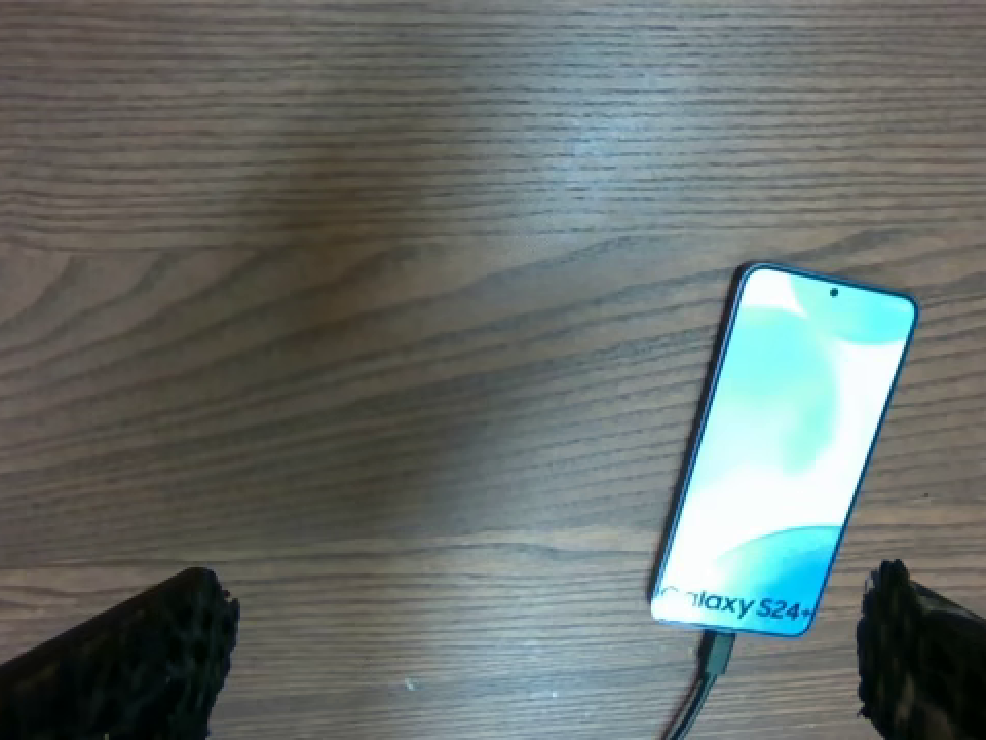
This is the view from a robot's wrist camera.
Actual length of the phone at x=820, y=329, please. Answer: 6.2 inches
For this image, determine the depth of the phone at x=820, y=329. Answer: 10.3 inches
